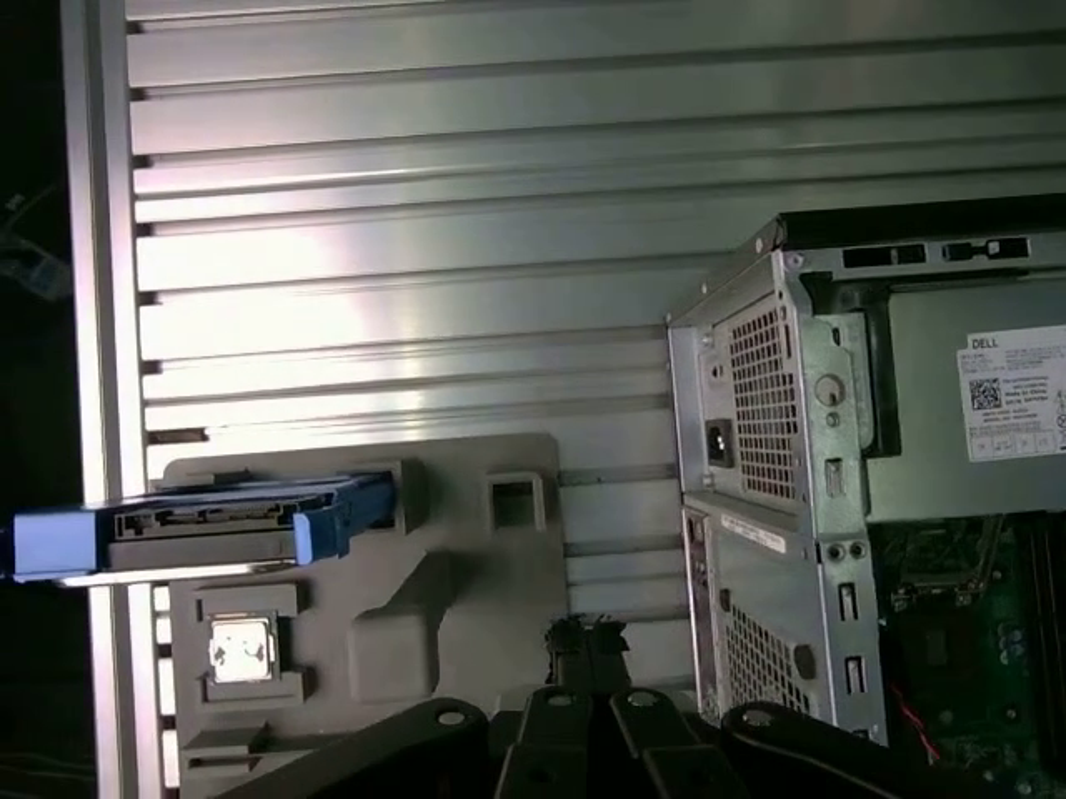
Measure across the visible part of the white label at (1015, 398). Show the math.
Real size ≈ 4.1 cm
Endpoints: (1010, 332), (1021, 456)
Size in pixels = √((1021 - 1010)² + (456 - 332)²) = 124 px
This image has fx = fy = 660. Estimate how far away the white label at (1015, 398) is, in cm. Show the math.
Distance from the camera = focal length · real size / size in pixels = 660 · 4.1 / 124 = 21.8 cm
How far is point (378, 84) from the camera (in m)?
0.378
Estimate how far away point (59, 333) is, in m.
1.162
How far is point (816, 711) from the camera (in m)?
0.206
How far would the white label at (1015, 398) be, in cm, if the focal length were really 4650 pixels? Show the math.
Distance from the camera = focal length · real size / size in pixels = 4650 · 4.1 / 124 = 153.8 cm
